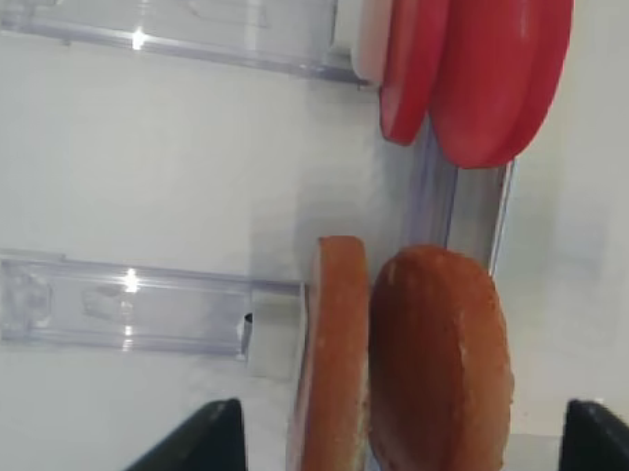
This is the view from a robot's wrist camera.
1. Estimate depth: the bun halves seen at <404, 376>.
Options: 18.6 inches | 4.6 inches | 9.3 inches | 2.3 inches
9.3 inches
